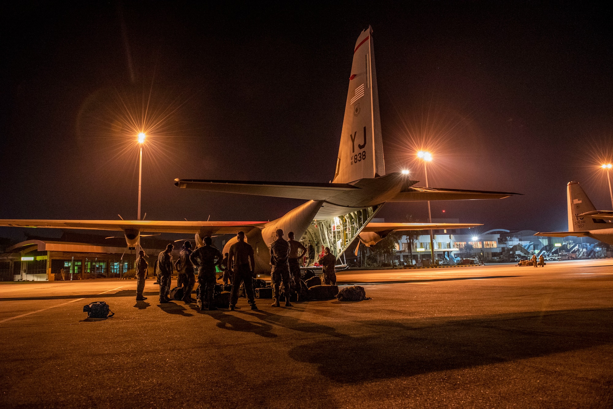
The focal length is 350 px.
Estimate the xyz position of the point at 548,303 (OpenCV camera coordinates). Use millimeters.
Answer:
(4784, 1966, 6965)

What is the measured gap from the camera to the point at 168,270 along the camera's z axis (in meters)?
9.27

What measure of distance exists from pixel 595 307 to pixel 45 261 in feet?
126

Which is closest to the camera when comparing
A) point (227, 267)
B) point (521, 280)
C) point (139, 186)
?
point (227, 267)

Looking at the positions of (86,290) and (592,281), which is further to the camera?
(86,290)

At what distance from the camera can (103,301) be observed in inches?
400

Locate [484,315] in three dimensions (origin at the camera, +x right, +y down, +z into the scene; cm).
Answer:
(292, 183, 578)

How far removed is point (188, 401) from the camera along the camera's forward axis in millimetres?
2535

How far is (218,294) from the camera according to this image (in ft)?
26.8

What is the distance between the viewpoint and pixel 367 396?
2.50m

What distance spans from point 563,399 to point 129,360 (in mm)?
3841

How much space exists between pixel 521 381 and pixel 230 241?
16.9 m

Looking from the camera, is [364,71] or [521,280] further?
[521,280]

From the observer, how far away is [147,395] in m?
2.66

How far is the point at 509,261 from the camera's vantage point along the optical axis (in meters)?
56.8

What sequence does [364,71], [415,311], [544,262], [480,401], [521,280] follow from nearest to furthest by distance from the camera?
[480,401], [415,311], [364,71], [521,280], [544,262]

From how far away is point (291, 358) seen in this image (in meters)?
3.54

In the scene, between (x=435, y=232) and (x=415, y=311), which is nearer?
(x=415, y=311)

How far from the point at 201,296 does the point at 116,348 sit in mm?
3548

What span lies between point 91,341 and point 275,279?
4.04m

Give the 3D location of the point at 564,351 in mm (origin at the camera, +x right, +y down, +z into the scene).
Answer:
(2535, 1448, 3463)

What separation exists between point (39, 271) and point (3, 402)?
37628 millimetres

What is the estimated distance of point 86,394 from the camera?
2705 millimetres
